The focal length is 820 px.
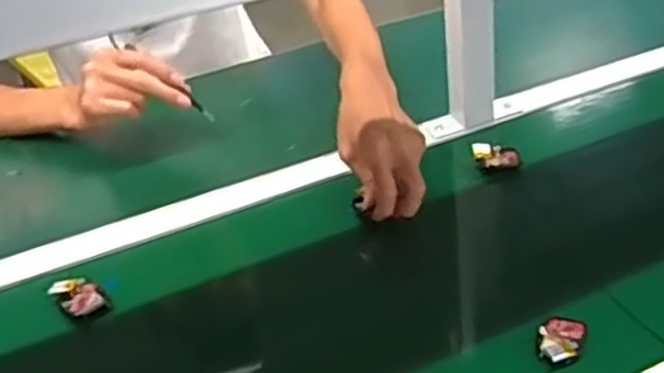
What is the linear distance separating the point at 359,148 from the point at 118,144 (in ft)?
1.382

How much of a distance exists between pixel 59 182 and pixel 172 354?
265mm

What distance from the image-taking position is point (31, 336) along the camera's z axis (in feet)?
2.833

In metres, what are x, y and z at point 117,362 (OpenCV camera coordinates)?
(-0.256, 0.215, 1.031)

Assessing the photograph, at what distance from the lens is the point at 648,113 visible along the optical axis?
1044mm

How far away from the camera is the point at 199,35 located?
3.846 ft

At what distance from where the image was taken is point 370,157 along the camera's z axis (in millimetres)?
779

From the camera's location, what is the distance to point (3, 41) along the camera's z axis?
0.331 meters

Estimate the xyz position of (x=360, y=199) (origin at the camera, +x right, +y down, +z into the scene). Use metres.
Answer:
(0.031, 0.013, 0.825)

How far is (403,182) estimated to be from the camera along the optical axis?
773 mm

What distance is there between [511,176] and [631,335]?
270 mm

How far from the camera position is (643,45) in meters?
1.325

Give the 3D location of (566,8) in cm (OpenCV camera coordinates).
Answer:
(40.3, -30.4, 137.8)

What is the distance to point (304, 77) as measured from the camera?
116.0 cm

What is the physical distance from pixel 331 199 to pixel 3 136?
17.44 inches

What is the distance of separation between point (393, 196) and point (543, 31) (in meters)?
0.781

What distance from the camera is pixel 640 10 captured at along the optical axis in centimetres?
129.0
